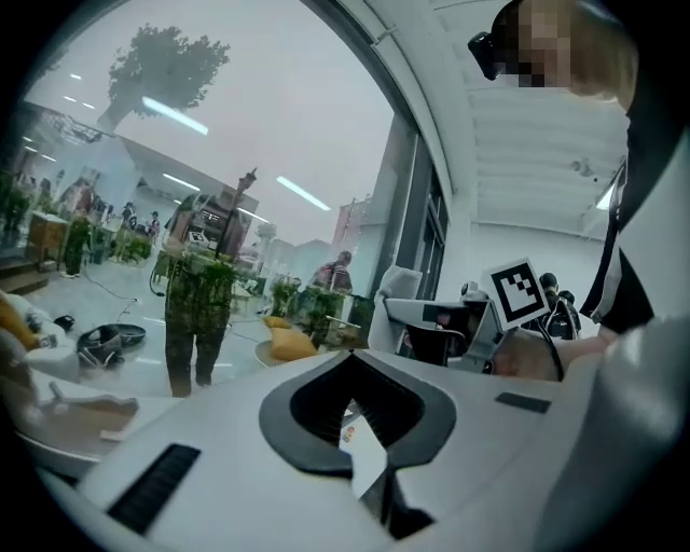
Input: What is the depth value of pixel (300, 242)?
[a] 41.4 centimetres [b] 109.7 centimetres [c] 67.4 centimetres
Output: c
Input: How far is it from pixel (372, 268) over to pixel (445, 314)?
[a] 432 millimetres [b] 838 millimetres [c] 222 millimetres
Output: b
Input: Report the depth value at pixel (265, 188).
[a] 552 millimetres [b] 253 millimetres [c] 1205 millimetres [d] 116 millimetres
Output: a
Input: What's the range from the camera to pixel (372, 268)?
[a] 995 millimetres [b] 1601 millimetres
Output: a
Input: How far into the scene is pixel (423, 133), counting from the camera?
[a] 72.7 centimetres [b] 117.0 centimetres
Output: a
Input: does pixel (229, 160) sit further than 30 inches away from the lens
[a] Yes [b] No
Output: b
